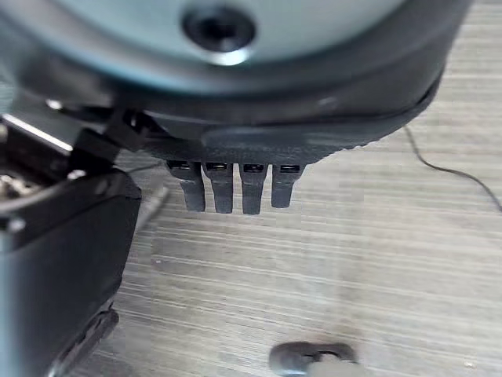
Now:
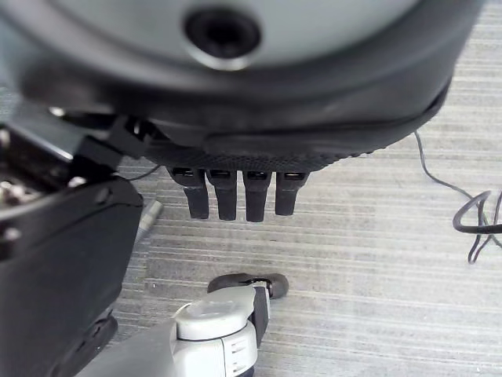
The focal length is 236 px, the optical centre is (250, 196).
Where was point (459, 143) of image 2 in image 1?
[450, 137]
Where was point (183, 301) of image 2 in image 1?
[182, 276]
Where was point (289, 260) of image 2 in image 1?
[280, 244]
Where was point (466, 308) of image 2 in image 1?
[453, 300]
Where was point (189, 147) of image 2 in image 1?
on the gripper
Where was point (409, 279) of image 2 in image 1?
[395, 267]
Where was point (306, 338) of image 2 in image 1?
[291, 319]
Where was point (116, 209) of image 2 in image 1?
on the gripper
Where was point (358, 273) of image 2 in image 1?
[344, 259]
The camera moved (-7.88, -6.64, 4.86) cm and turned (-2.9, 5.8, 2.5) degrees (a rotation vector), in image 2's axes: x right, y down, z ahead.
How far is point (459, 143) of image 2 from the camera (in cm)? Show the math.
Same point in image 1: (450, 137)
Lens distortion: small
Without the rotation = (450, 137) rotated by (2.9, -5.8, -2.5) degrees = (412, 121)
Shift in x = 412 - 459 = -47 px
Pixels from centre = 412 - 250 = 162 px
Depth = (focal length * move right - pixels from centre * move ahead) / shift = (236 * (-7.88) - 162 * 4.86) / (-47) = (-1859.68 - 787.32) / (-47) = -2647 / (-47) = 56.3 cm
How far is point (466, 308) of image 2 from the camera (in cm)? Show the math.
Same point in image 1: (453, 300)
Lens distortion: small
Without the rotation = (453, 300) rotated by (2.9, -5.8, -2.5) degrees = (415, 271)
Shift in x = 415 - 466 = -51 px
Pixels from centre = 415 - 250 = 165 px
Depth = (focal length * move right - pixels from centre * move ahead) / shift = (236 * (-7.88) - 165 * 4.86) / (-51) = (-1859.68 - 801.9) / (-51) = -2661.58 / (-51) = 52.2 cm
